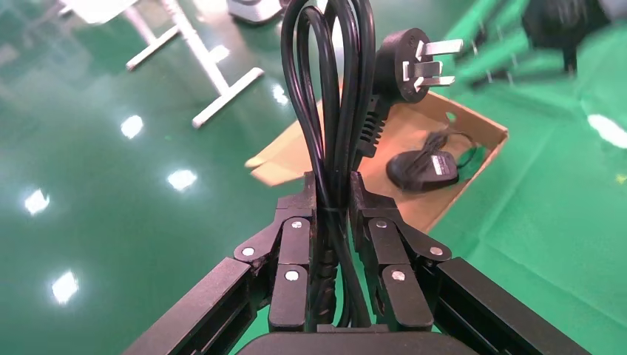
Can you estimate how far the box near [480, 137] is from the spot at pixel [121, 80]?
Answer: approximately 79 centimeters
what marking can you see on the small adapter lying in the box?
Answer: there's a small pale label on it.
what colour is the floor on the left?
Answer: dark green
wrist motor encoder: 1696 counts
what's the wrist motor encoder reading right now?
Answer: it's reading 1696 counts.
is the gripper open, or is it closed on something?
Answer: it's closed around a bundled cable.
